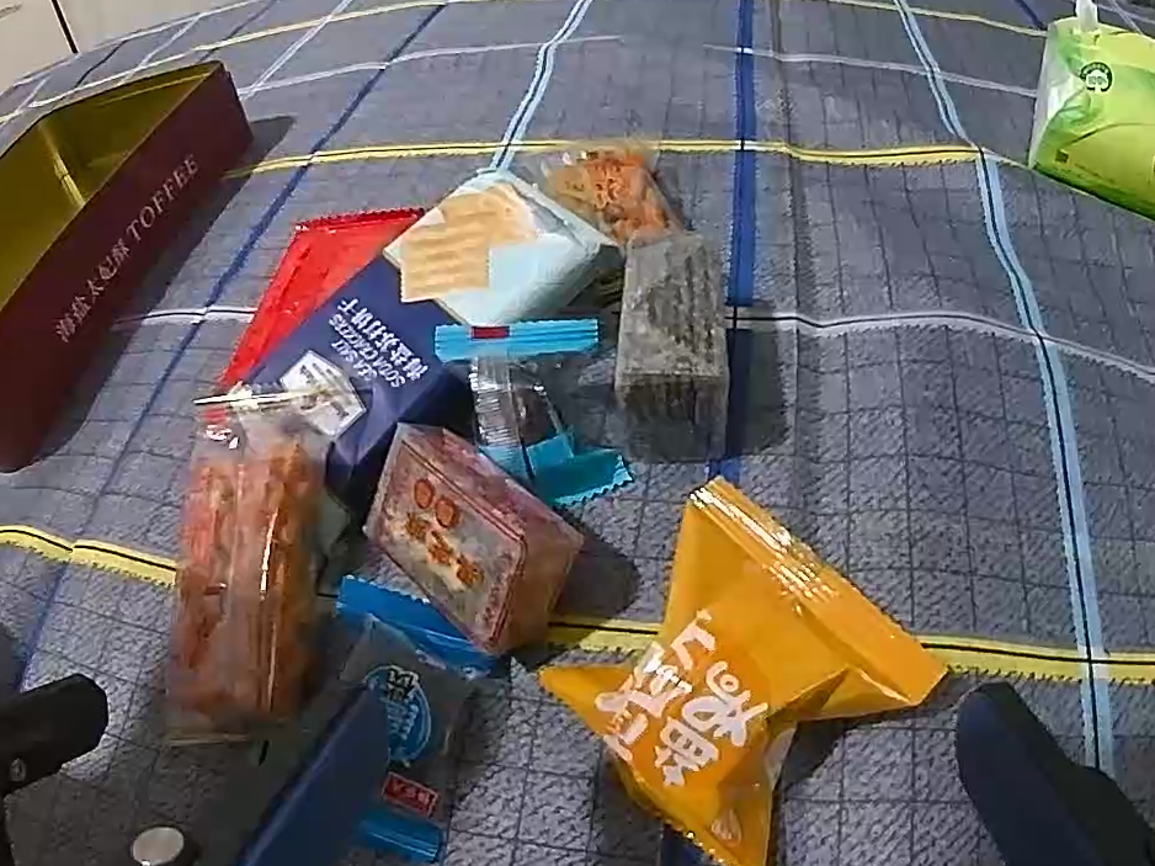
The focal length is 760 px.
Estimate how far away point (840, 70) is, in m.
0.35
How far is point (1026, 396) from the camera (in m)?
0.22
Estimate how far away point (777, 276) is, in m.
0.25
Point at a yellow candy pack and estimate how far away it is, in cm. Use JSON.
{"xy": [768, 643], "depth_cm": 14.2}
